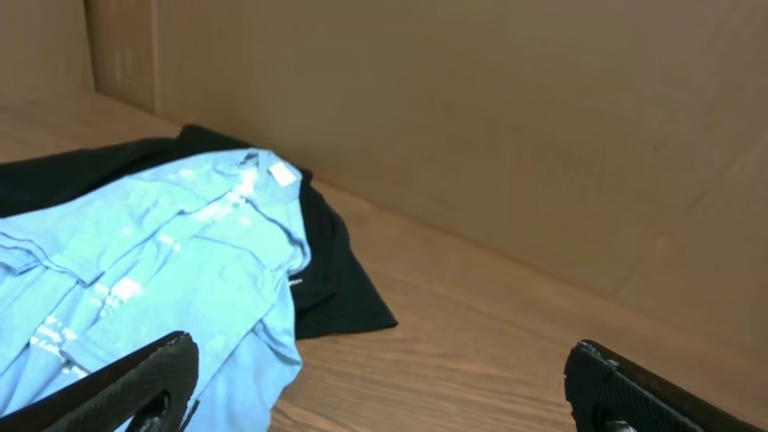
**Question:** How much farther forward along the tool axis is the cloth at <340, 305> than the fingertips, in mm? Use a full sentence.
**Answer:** The approach depth from the fingertips to the cloth at <340, 305> is about 262 millimetres.

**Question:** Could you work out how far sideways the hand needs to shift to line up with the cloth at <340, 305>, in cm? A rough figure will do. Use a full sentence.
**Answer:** The side offset from the fingertips to the cloth at <340, 305> works out to 5 centimetres to the left.

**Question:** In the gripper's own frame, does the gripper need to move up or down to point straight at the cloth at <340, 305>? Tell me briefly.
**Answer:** Go down.

